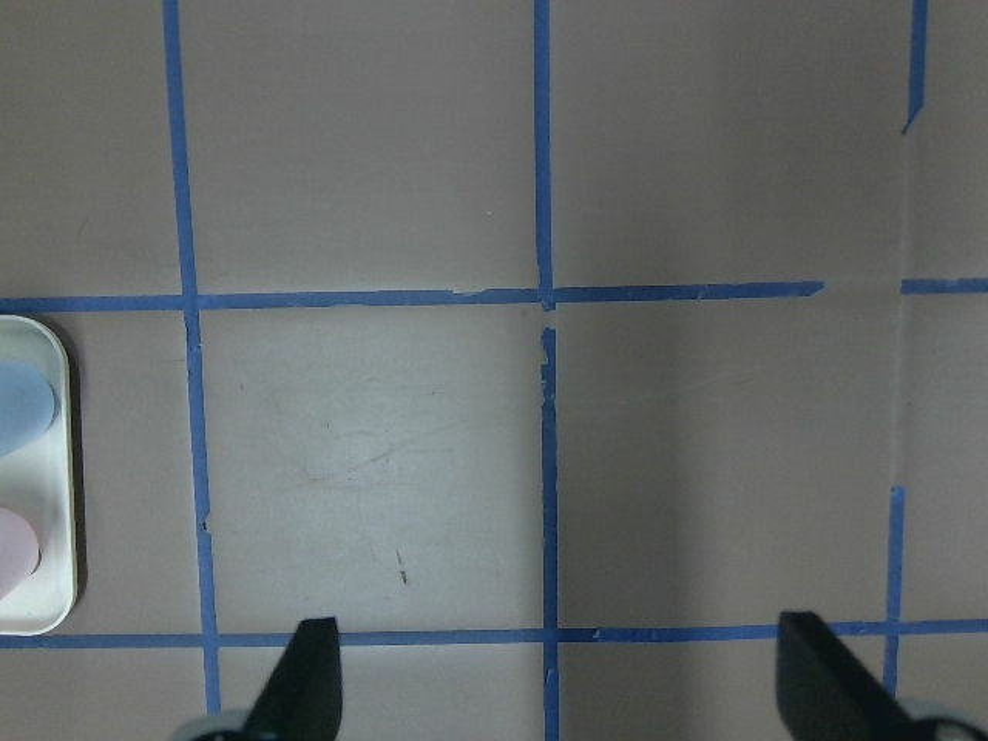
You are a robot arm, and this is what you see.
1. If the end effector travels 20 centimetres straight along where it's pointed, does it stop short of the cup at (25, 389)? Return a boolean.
True
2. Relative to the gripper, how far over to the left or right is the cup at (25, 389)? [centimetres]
31.6 centimetres left
